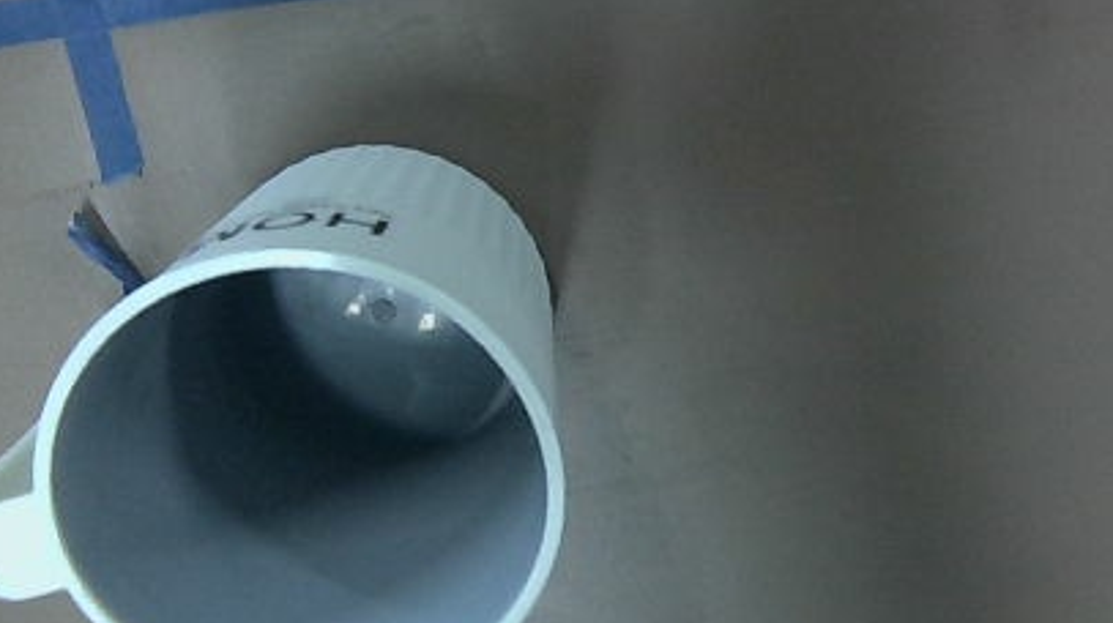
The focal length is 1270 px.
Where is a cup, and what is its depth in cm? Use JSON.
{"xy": [288, 474], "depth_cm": 28.2}
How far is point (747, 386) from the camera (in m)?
0.307
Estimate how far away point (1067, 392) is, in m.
0.312
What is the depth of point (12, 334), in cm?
29.2
